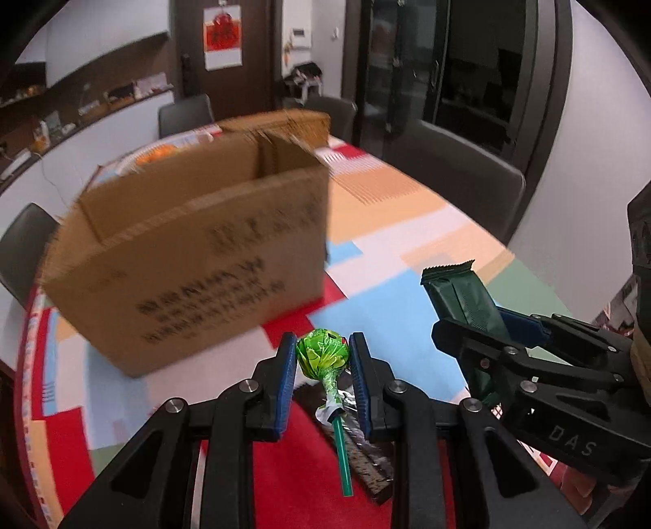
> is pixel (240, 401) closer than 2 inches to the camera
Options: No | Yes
No
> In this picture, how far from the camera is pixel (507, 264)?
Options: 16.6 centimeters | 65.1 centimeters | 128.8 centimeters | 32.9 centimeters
32.9 centimeters
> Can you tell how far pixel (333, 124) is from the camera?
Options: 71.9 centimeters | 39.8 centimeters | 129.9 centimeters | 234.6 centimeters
71.9 centimeters
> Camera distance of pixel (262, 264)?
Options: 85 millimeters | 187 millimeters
187 millimeters
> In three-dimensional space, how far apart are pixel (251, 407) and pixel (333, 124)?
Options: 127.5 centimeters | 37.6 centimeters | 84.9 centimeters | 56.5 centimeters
84.9 centimeters
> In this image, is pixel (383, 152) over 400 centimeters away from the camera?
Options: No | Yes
No
